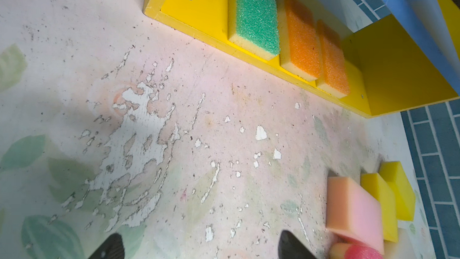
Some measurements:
Which is the closer one to the gripper tips, the outer orange sponge @ [332, 82] or the green-topped sponge @ [252, 1]?
Should be the green-topped sponge.
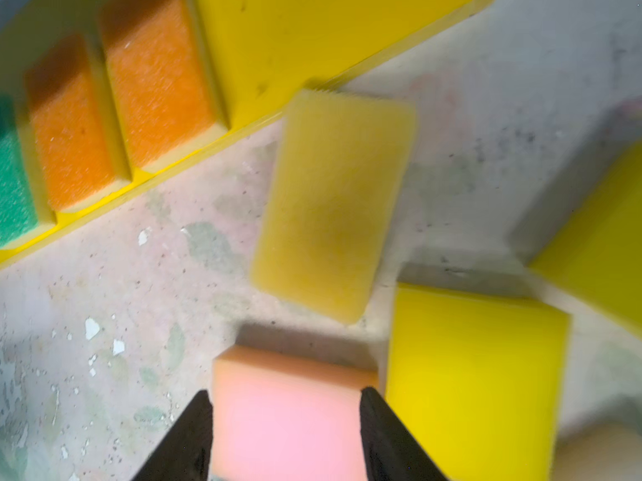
Which is the closer one to the gripper tips, the orange sponge @ [162, 86] or the pink sponge @ [288, 427]?
Should be the pink sponge.
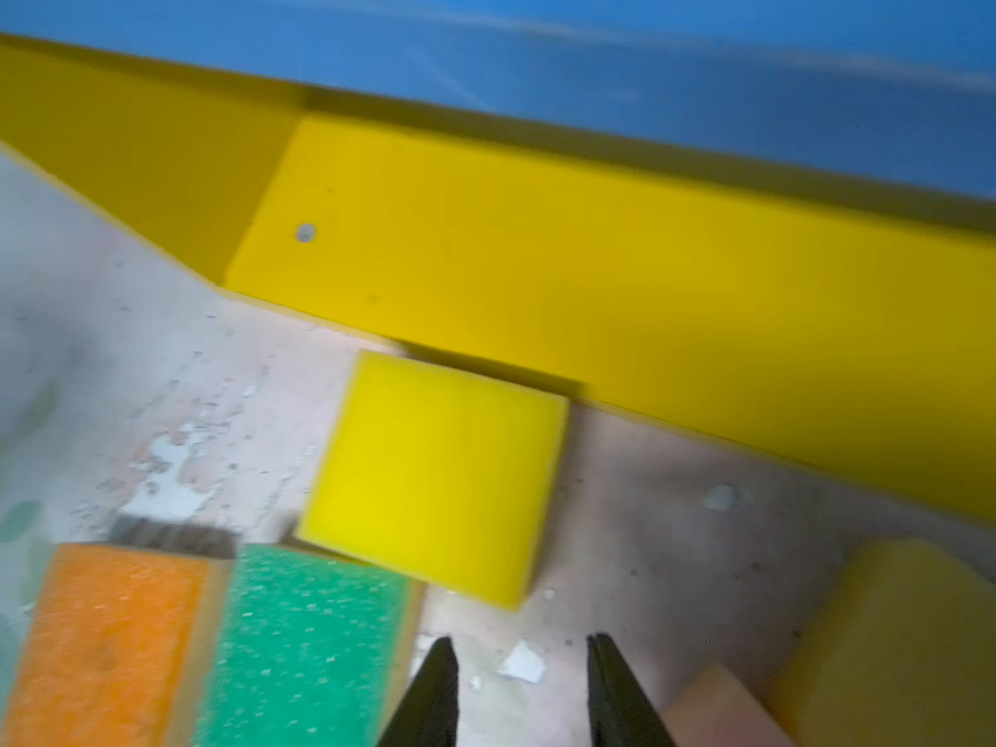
Which is the closer one to the gripper tips, the green sponge @ [318, 629] or the yellow sponge @ [430, 499]?
Should be the yellow sponge.
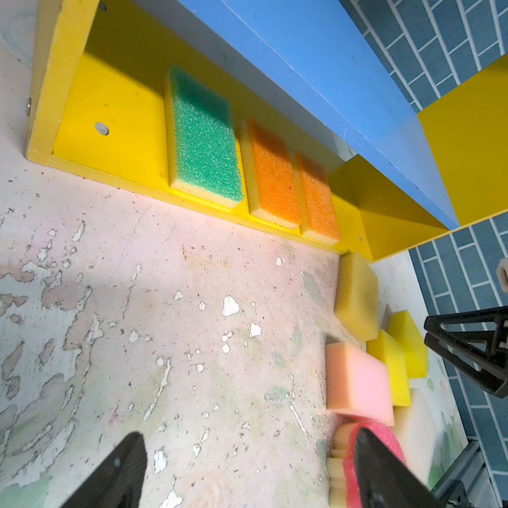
Which is the closer one to the gripper tips, the pink sponge @ [357, 385] or the green-topped sponge @ [202, 157]?
Should be the green-topped sponge.
